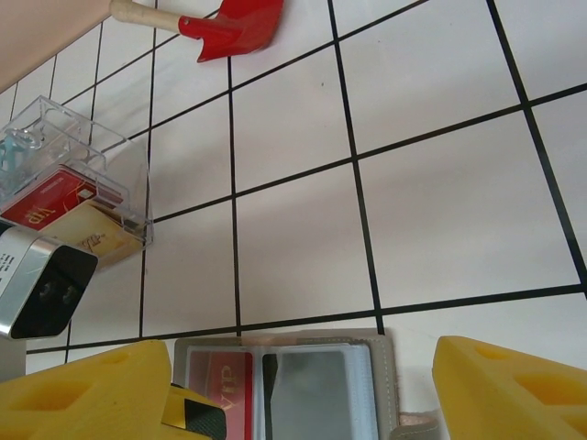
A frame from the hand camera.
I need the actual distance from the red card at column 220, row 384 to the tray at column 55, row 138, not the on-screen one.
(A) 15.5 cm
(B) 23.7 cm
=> (B) 23.7 cm
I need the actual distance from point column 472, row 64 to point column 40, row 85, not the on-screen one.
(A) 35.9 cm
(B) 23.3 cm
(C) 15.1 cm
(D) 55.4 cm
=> (D) 55.4 cm
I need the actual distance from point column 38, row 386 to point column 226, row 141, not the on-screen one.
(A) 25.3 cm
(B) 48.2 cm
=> (A) 25.3 cm
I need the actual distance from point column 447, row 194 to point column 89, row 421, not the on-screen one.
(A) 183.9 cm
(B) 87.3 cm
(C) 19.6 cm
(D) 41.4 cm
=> (C) 19.6 cm
